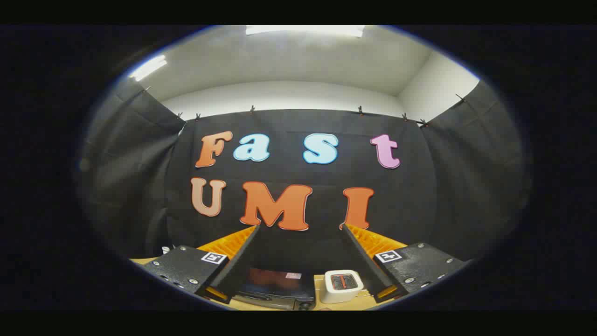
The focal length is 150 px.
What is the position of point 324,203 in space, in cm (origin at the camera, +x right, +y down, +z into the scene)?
(11.6, 18.4, 81.2)

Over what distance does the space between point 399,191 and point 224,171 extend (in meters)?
1.15

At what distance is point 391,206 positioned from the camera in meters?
0.81

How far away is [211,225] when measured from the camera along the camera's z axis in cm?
80.3

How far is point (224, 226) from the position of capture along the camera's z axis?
794mm

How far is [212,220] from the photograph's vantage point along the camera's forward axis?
81.3 centimetres

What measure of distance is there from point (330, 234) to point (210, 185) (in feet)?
2.72

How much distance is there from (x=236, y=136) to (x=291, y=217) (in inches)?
29.22

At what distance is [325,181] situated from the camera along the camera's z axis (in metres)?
0.86

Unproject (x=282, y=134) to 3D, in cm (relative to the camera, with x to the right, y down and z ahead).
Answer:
(-13.4, -30.1, 97.9)

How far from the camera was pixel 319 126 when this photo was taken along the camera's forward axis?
100.1 centimetres

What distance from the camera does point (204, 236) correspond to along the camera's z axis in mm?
784

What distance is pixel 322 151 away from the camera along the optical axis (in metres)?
0.93

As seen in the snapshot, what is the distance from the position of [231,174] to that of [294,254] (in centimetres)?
66.9
